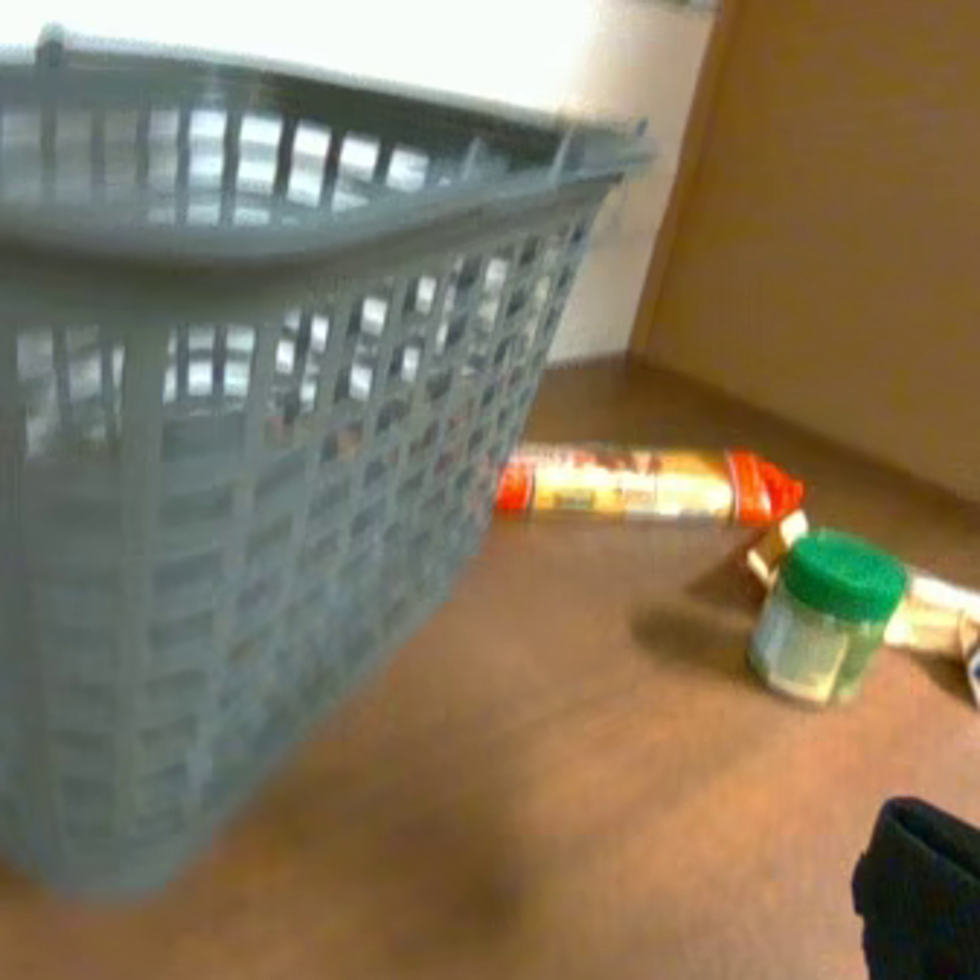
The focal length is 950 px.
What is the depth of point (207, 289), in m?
0.205
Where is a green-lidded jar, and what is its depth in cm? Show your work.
Pixel: (836, 597)
Endpoints: (790, 693), (860, 543)
Apparent size = √((860 - 790)² + (693 - 543)²) = 166 px
Physical size ≈ 9.8 cm
Distance = focal length × physical size / apparent size = 950 × 9.8 / 166 = 56.1 cm
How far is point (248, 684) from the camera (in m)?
0.336
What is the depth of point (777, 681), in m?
0.565
